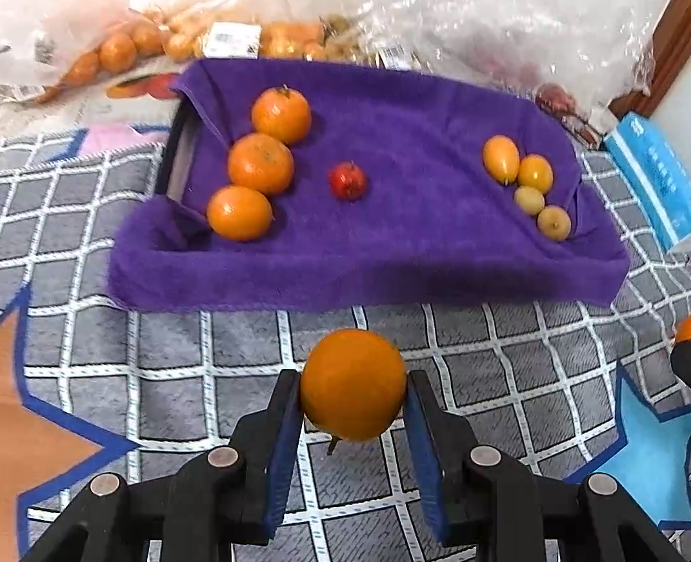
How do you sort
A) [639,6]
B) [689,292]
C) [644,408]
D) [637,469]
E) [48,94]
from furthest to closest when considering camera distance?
[639,6] > [689,292] > [48,94] > [644,408] > [637,469]

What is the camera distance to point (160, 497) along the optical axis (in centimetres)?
6.8

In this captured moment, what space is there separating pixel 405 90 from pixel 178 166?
20.4cm

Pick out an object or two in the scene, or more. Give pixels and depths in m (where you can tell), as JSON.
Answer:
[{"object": "checked bedcover", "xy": [488, 348], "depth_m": 0.228}, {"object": "purple towel-lined tray", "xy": [423, 253]}, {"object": "smaller mandarin", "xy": [355, 384], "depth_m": 0.103}]

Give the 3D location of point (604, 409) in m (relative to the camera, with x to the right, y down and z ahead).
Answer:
(0.176, 0.088, 0.219)

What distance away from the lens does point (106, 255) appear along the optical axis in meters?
0.199

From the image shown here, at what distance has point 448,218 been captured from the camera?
0.888 ft

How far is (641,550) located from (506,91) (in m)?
0.421

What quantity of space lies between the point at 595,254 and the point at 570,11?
0.249 metres

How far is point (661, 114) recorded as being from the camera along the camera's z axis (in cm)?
47.8

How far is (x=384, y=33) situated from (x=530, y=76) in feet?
0.521

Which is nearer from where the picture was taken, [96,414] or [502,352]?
[96,414]

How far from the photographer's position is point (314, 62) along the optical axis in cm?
29.5

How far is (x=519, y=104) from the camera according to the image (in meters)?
0.336

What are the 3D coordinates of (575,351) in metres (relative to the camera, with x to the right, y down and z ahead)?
(0.158, 0.048, 0.236)

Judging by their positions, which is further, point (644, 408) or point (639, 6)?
point (639, 6)

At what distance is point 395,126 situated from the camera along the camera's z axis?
31.3 centimetres

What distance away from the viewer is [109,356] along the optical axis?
17.3 centimetres
